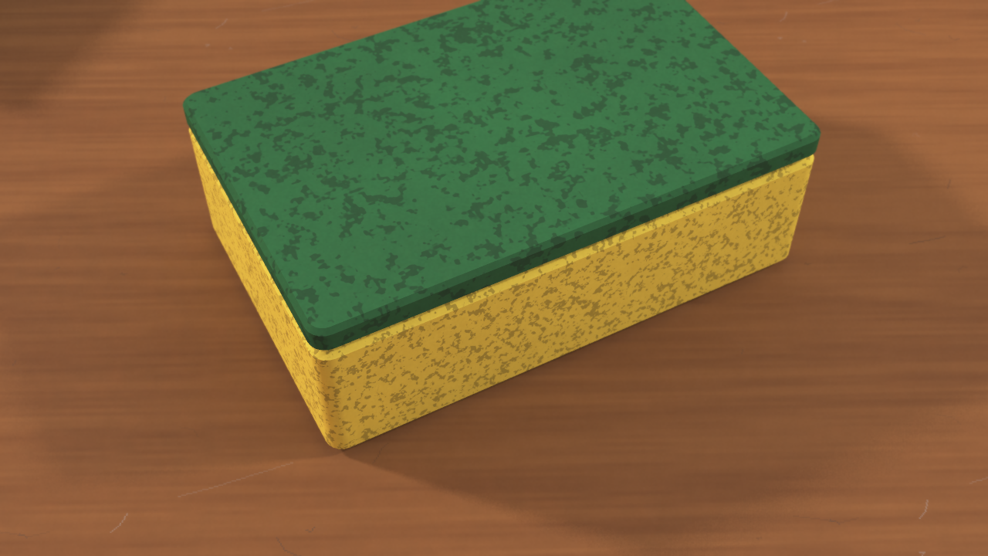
* **depth reading for the spot at (970, 249):** 28.0 centimeters.
* **the sponge at (492, 193) z distance from camera:** 23.7 centimeters.
* **depth reading for the spot at (543, 527):** 23.3 centimeters.
* **the spot at (719, 95) camera depth:** 25.6 centimeters.
